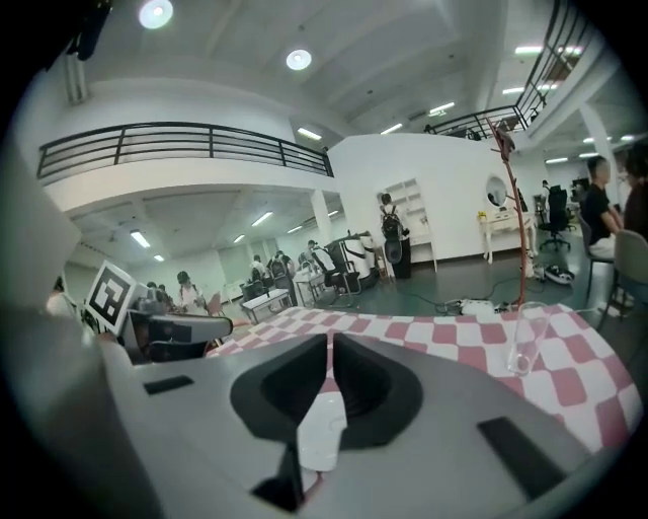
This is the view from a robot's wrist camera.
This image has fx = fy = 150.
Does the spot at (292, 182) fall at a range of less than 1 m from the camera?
No.
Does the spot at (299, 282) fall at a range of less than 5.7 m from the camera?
Yes.
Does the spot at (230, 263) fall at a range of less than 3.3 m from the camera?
No.
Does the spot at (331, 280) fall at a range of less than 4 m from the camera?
Yes.
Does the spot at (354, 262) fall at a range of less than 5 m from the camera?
Yes.
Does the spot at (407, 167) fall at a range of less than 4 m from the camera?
Yes.
